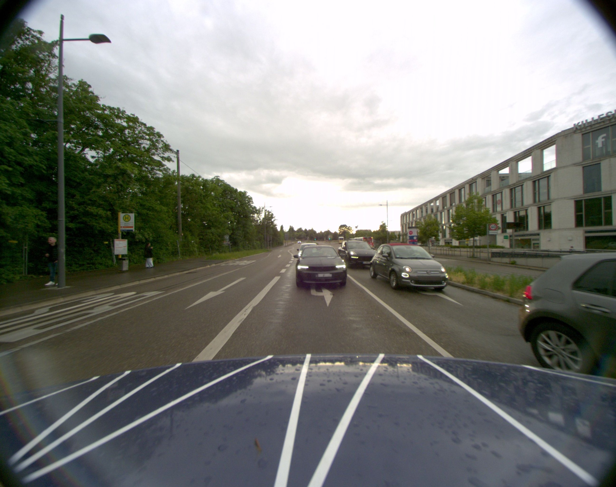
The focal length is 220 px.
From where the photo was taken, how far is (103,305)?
6.65 m

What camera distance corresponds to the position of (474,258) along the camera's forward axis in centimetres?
2177

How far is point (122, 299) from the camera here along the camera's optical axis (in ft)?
23.8

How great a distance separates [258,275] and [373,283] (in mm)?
6136

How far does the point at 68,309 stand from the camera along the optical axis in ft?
20.8

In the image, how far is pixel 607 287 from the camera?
2094mm

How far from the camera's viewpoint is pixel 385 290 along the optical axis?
7374mm

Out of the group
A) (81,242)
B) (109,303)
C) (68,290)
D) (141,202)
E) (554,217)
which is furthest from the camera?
(554,217)

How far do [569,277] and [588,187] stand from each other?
38.6 m

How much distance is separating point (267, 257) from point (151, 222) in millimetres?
11987

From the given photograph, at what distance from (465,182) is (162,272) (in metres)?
59.1

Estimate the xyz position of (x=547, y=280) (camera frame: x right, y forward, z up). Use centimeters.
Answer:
(285, 259, -41)

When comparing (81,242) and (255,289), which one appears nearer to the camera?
(255,289)

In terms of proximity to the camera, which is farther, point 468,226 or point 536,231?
point 536,231

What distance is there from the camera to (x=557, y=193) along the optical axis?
27.9m

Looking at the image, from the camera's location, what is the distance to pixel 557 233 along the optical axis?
2804 cm

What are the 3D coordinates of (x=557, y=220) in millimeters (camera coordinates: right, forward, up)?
(32187, 28052, 3290)

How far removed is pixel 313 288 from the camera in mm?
7850

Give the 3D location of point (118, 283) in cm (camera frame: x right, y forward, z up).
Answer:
(-834, 946, -165)

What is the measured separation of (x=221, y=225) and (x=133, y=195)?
17054 mm

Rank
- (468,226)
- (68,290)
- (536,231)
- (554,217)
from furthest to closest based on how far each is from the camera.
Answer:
(536,231), (554,217), (468,226), (68,290)

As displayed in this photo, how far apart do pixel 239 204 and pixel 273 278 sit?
33187 mm

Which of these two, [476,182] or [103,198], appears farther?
[476,182]
